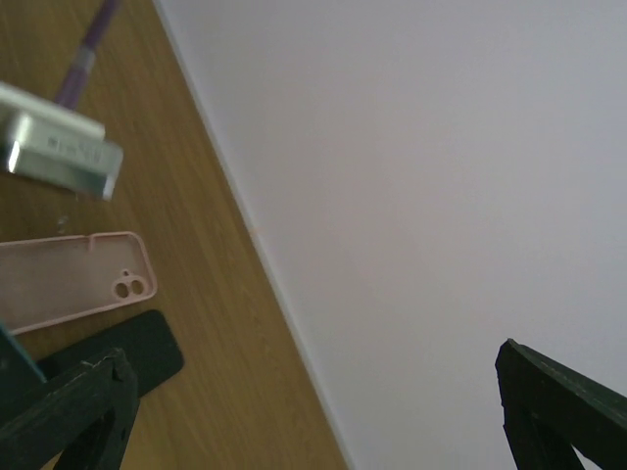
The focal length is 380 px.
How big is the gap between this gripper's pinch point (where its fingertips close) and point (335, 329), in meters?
0.495

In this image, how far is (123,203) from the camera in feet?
1.400

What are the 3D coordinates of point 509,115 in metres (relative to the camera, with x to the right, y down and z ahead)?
(0.214, -0.134, 0.418)

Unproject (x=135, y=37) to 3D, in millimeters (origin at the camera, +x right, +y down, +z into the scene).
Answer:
(-256, -284, 542)

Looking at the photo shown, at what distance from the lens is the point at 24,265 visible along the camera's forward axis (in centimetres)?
32.3

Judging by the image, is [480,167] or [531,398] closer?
[531,398]

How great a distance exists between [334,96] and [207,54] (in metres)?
0.243

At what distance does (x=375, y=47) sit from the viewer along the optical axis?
1.568 ft

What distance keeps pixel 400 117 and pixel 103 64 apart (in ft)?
1.241

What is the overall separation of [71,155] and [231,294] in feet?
1.214

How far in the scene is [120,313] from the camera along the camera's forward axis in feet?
1.240

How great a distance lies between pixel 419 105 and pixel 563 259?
0.240 metres

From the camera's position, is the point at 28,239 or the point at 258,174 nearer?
the point at 28,239

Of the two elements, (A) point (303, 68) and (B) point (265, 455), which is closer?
(B) point (265, 455)

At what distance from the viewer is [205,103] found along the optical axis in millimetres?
627

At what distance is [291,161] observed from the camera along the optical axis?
1.859 ft

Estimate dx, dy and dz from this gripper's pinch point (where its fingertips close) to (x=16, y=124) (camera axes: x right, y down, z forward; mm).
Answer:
(-113, -75, 47)

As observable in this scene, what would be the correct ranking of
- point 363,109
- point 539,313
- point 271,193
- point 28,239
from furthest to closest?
point 271,193
point 363,109
point 539,313
point 28,239

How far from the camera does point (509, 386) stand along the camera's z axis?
8.8 centimetres

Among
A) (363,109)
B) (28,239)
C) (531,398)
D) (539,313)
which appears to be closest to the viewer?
(531,398)

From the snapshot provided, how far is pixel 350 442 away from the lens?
0.598 meters

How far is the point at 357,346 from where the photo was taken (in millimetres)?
565

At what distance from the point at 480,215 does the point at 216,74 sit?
0.451m

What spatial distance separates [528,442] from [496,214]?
40.3cm

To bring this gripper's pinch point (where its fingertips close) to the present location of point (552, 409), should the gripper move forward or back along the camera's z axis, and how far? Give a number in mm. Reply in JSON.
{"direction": "back", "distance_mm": 23}

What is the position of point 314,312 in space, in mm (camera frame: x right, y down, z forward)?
(0, 118, 592)

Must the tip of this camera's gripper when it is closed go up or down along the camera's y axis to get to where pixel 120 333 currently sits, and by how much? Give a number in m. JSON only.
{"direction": "down", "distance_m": 0.060}
